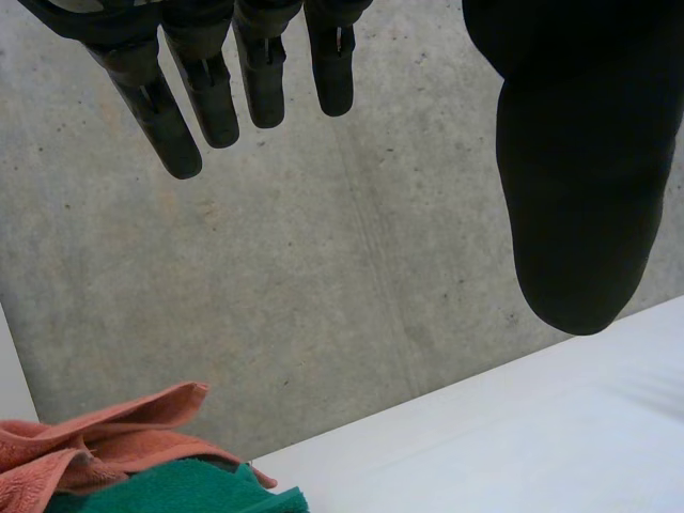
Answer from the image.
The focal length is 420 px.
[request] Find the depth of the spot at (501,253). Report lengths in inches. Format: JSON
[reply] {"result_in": 30.1}
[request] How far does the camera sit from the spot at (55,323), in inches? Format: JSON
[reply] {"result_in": 24.8}
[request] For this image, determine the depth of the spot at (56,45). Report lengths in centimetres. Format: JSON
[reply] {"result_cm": 63.6}
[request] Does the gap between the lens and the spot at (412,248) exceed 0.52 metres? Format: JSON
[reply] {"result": true}
